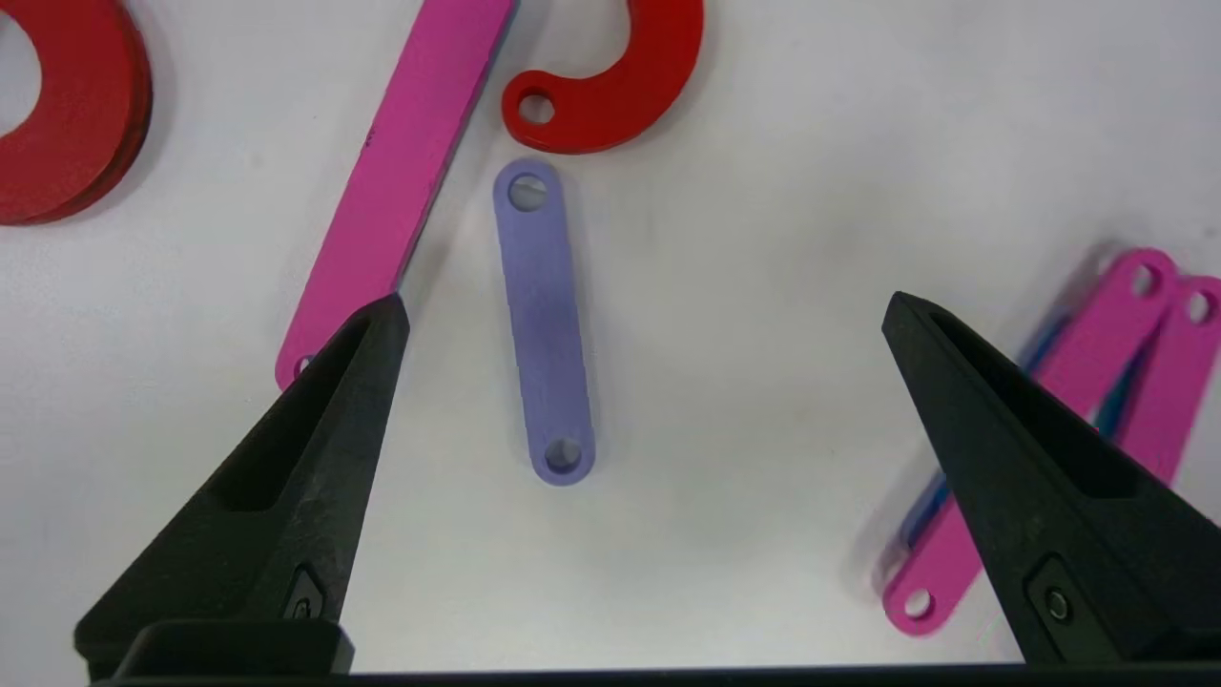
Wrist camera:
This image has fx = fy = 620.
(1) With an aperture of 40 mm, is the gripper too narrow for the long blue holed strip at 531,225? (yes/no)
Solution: No
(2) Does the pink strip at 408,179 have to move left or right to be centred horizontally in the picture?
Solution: right
